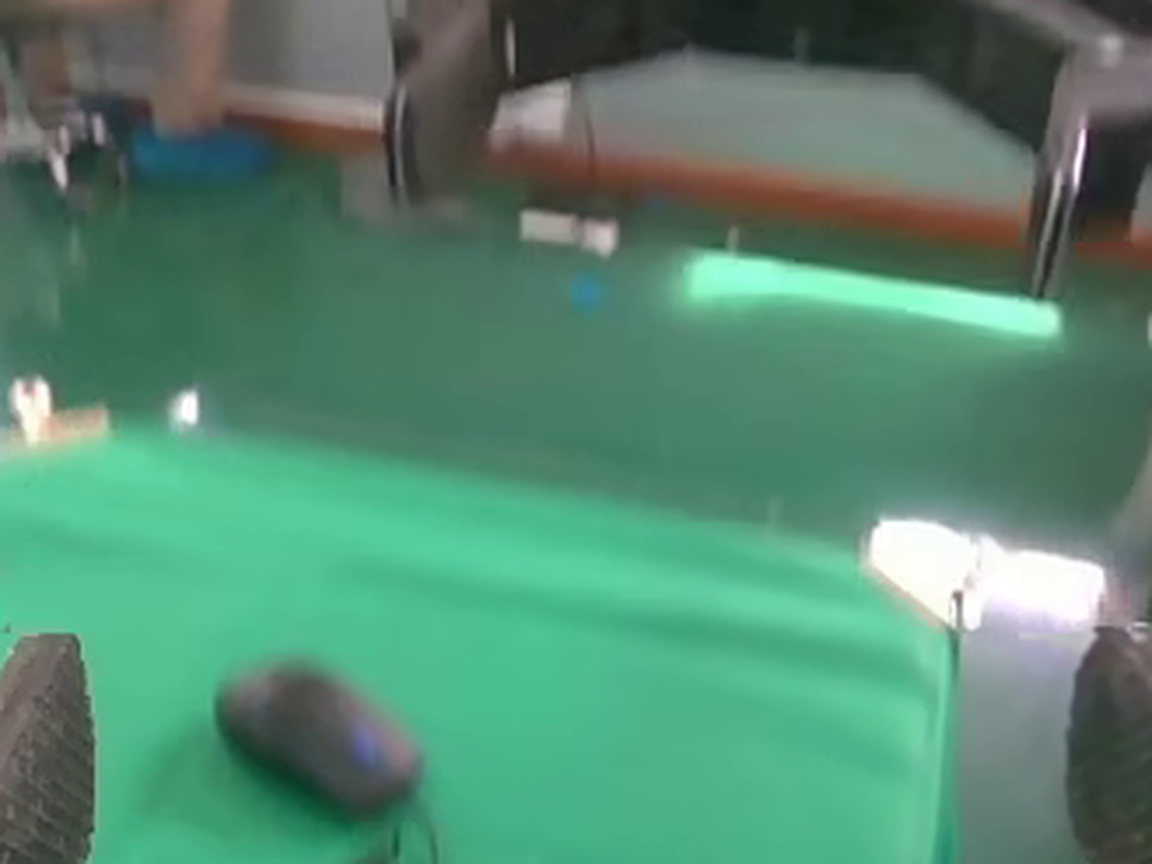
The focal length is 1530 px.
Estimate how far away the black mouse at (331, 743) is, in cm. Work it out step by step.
Physical size ≈ 9.8 cm
Opposite edges: (236, 680), (408, 794)
Size in pixels = sqrt((408 - 236)^2 + (794 - 680)^2) = 206 px
Depth = focal length * physical size / size in pixels = 1530 * 9.8 / 206 = 72.8 cm
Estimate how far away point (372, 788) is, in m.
0.691
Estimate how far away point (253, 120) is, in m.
3.627
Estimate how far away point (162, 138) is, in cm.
355.2
